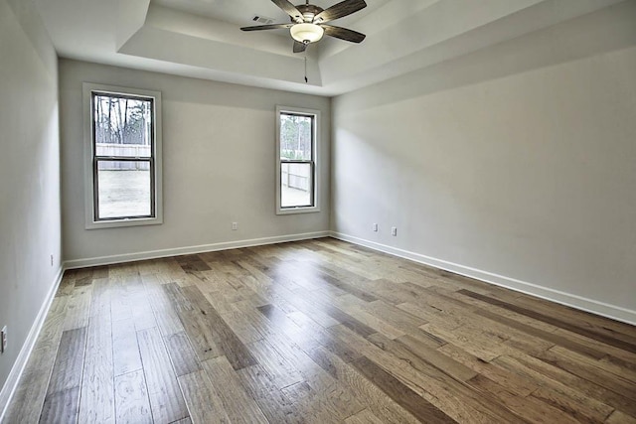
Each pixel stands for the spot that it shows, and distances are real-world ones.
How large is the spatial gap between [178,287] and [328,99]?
14.0 ft

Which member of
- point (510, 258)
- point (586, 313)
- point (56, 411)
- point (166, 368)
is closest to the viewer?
point (56, 411)

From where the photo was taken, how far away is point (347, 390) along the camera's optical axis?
204cm

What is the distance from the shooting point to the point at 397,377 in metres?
2.16

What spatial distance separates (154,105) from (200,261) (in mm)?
2218

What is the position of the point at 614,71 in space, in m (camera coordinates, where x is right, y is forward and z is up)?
(2.49, 2.99, 1.18)

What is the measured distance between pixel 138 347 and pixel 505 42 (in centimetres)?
439

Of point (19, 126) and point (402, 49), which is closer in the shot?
point (19, 126)

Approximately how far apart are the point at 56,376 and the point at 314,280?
97.7 inches

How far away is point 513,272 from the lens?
3807 millimetres

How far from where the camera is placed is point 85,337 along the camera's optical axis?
105 inches

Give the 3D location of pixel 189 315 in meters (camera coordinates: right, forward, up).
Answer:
(-1.12, 3.08, -0.90)

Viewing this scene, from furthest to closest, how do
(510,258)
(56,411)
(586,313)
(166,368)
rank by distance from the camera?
1. (510,258)
2. (586,313)
3. (166,368)
4. (56,411)

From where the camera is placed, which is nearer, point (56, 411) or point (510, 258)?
point (56, 411)

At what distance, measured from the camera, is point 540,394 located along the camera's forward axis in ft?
6.59

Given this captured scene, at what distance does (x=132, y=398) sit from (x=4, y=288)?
3.07 ft

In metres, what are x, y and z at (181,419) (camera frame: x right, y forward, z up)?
(-0.69, 1.79, -1.05)

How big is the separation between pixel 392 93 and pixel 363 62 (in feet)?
2.40

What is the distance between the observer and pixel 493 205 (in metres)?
3.96

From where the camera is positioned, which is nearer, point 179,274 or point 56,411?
point 56,411

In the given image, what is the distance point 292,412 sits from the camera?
1.84m

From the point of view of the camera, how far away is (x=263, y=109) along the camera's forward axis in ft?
18.8

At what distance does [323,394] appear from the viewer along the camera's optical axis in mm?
1998
